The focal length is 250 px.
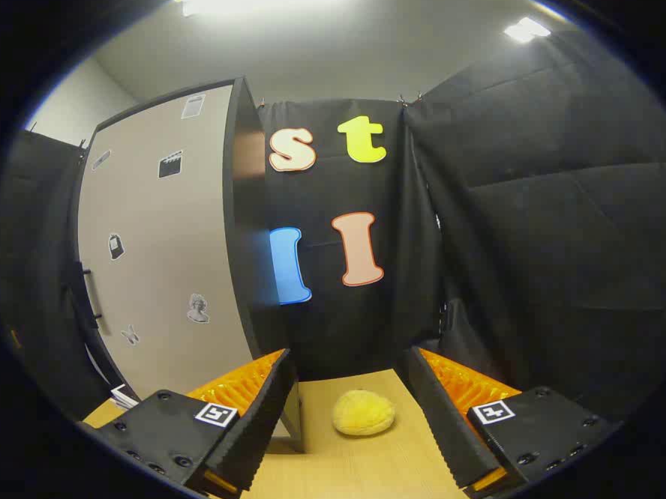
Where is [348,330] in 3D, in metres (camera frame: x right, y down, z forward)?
(0.065, 0.415, 1.025)

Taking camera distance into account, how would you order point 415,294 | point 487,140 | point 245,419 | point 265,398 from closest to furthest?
point 245,419, point 265,398, point 487,140, point 415,294

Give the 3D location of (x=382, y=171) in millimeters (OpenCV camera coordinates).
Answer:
(213, -396, 1000)

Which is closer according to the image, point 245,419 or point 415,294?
point 245,419

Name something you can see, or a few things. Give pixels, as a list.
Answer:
- counter (349,471)

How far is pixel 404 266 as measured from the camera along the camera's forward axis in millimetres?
954

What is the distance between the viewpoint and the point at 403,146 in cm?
97.3

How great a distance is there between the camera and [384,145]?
3.293 ft

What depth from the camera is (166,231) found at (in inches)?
12.41

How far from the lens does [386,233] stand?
3.300ft

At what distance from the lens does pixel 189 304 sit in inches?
12.57

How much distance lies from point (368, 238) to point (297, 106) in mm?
897

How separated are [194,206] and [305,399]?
71.2cm

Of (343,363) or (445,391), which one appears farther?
(343,363)

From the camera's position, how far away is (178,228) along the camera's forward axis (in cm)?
31.8

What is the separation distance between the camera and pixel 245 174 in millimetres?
425

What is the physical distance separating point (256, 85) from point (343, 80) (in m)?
0.530

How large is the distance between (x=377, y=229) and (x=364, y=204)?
14.1 cm
